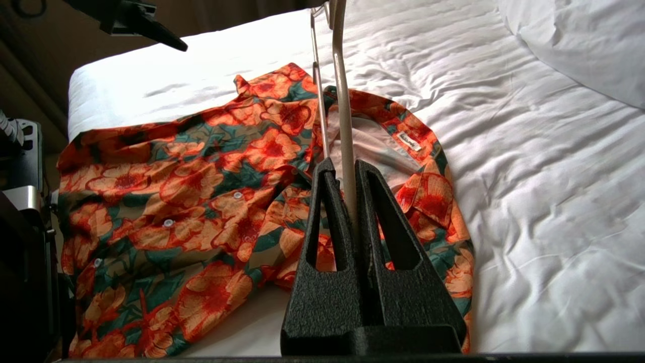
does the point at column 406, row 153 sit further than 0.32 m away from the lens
yep
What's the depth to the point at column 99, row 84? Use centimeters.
Around 75.0 cm.
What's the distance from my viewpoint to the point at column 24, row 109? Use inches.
About 51.4 in from the camera.
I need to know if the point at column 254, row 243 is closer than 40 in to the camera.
yep
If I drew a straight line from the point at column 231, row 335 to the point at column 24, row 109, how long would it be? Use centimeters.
Around 151.8 cm.
